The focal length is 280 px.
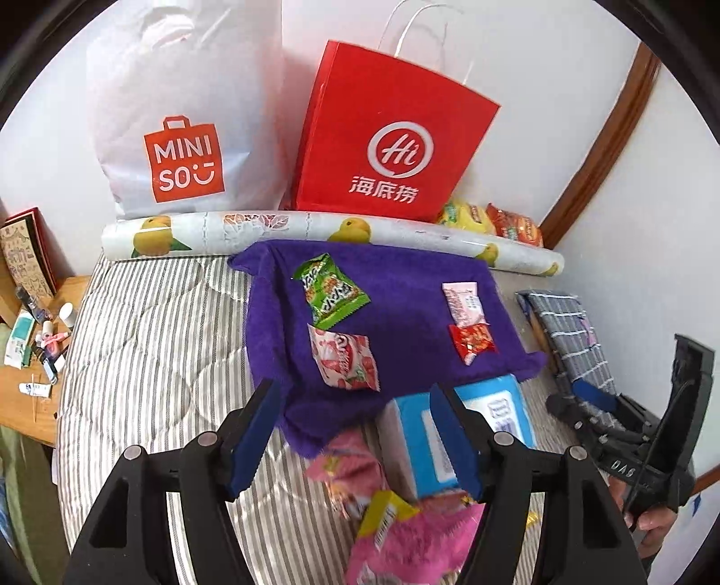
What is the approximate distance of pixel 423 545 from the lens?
0.136 meters

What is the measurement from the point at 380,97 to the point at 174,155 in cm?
23.1

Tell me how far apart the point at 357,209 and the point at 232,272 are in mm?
191

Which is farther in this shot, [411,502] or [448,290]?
[448,290]

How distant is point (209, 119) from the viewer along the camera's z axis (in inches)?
7.52

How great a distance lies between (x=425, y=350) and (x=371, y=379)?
91 millimetres

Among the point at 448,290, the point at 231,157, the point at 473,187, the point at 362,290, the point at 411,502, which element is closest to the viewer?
the point at 411,502

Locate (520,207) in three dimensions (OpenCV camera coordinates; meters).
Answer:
(0.426, -0.272, 0.581)

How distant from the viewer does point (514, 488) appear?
0.171 ft

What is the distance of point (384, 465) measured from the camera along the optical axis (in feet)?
0.757

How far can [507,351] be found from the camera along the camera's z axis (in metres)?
0.339

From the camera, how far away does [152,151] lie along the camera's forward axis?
0.197m

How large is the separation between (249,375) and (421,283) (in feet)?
0.859

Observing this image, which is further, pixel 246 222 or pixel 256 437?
pixel 246 222

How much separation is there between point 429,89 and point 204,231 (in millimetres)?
305

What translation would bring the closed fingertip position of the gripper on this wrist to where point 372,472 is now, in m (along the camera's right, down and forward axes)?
(0.013, 0.082, 0.048)

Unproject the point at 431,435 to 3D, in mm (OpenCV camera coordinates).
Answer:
(62, 100, 204)

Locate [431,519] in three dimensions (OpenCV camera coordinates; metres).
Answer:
(0.057, 0.156, 0.160)

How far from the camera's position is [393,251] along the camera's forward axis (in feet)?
1.202

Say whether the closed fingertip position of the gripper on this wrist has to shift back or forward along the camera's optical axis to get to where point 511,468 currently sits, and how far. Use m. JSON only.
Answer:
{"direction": "back", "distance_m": 0.072}

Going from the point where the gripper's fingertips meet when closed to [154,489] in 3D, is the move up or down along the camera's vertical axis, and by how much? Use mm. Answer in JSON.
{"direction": "down", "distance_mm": 18}

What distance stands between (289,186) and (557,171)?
64.4cm

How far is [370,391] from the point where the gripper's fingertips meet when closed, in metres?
0.140

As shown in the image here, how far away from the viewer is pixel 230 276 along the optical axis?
0.310 metres

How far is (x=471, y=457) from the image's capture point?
7.1 centimetres

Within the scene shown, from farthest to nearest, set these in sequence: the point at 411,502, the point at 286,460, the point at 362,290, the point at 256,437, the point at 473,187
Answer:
1. the point at 473,187
2. the point at 362,290
3. the point at 286,460
4. the point at 411,502
5. the point at 256,437
